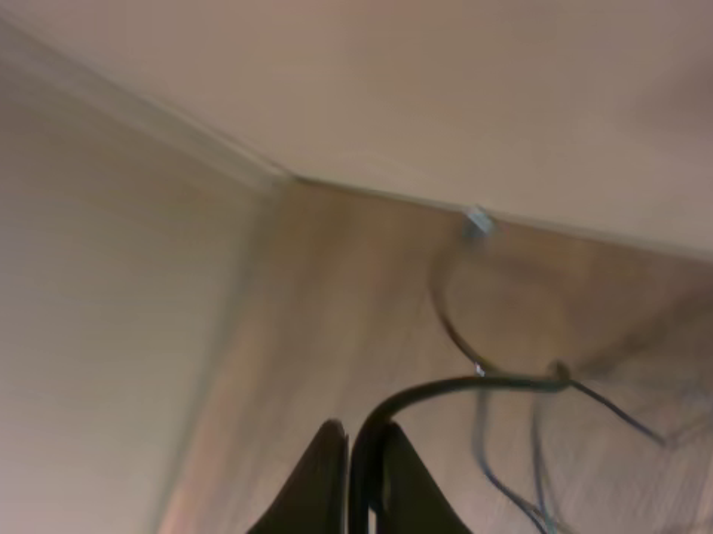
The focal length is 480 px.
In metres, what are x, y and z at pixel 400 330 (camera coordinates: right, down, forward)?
(0.044, 0.063, 0.483)

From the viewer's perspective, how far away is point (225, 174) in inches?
23.16

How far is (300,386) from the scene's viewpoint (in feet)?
1.766

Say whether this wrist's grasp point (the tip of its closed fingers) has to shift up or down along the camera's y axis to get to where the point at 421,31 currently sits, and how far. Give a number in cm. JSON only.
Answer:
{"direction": "up", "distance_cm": 13.7}

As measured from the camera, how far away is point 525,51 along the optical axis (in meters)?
0.195

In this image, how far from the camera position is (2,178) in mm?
419

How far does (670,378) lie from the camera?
34.4cm

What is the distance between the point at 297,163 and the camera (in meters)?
0.544

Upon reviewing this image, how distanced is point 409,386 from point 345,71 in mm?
299

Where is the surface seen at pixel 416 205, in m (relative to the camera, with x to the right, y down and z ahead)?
(0.063, -0.065, 0.505)

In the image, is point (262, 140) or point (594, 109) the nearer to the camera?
point (594, 109)

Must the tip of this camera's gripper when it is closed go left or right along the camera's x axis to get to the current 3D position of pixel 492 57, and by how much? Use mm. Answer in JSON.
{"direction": "right", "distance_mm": 58}

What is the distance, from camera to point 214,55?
321 millimetres

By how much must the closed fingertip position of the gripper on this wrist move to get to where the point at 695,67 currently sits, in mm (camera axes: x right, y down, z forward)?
(121, -106, 74)

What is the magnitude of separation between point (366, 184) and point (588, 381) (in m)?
0.286

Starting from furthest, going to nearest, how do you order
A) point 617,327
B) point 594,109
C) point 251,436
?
1. point 251,436
2. point 617,327
3. point 594,109

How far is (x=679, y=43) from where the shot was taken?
160 millimetres

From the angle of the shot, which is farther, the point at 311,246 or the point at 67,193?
the point at 311,246

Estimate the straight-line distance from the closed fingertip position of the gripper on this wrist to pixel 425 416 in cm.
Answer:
37.2

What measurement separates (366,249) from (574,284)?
0.218 metres

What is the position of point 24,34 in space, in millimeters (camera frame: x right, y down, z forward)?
(-279, -195, 403)

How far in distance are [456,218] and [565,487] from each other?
0.251m

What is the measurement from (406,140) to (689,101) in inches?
7.44

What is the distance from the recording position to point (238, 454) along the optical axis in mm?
569

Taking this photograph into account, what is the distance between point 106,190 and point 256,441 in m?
0.318

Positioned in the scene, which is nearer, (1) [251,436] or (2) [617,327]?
(2) [617,327]

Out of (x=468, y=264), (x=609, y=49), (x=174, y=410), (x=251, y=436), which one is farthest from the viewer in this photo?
(x=174, y=410)
